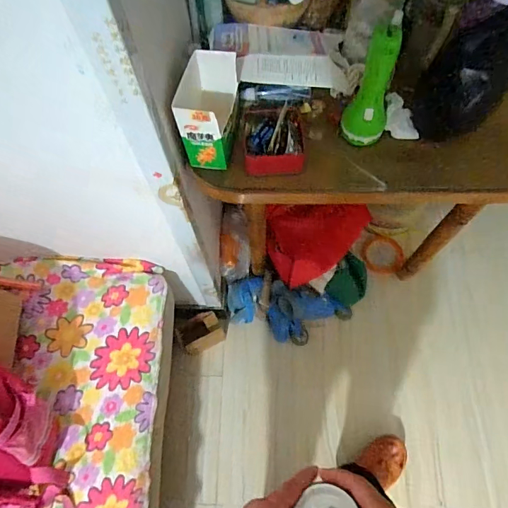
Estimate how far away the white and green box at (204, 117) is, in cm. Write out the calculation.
Endpoints: (208, 50), (200, 168)
Physical size ≈ 19.9 cm
Apparent size = √((208 − 200)² + (168 − 50)²) = 118 px
Focal length ≈ 410 px
Depth = focal length × physical size ÷ apparent size = 410 × 19.9 ÷ 118 = 69.1 cm
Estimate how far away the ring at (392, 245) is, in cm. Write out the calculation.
Endpoints: (360, 254), (404, 254)
Physical size ≈ 15.0 cm
Apparent size = 404 − 360 = 44 px
Depth = focal length × physical size ÷ apparent size = 410 × 15.0 ÷ 44 = 139.8 cm
